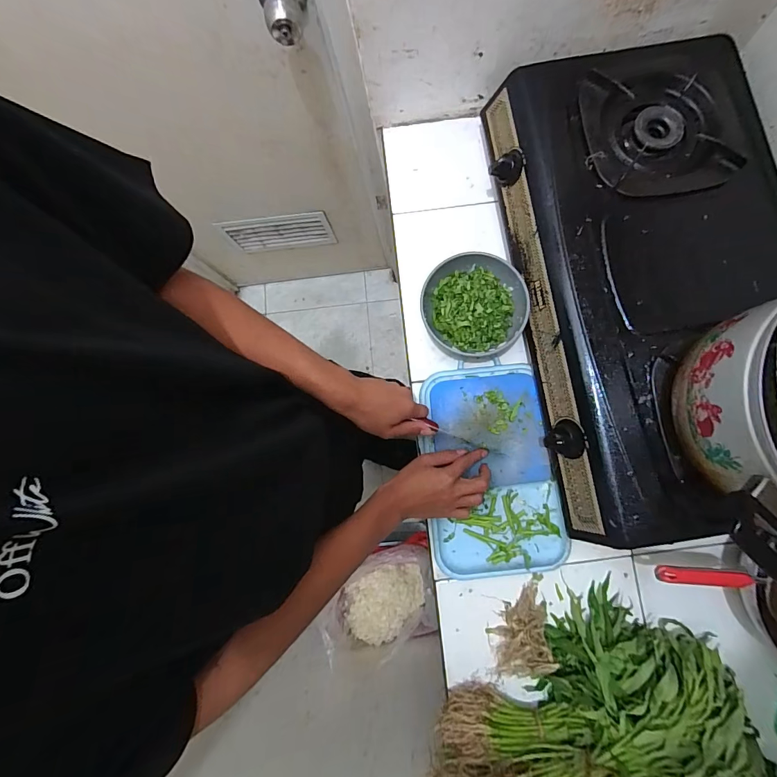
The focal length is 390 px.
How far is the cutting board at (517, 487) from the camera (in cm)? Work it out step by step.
Edge pixels: (473, 368), (505, 574)
Real span ~ 32.0 cm
Span in pixels = sqrt((505 - 473)**2 + (574 - 368)**2) = 208 px
Distance from the camera = focal length * real span / span in pixels = 390 * 32.0 / 208 = 60.0 cm
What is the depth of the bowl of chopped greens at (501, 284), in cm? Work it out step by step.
Edge pixels: (420, 307), (530, 307)
Real span ~ 17.2 cm
Span in pixels = 530 - 420 = 110 px
Distance from the camera = focal length * real span / span in pixels = 390 * 17.2 / 110 = 61.0 cm
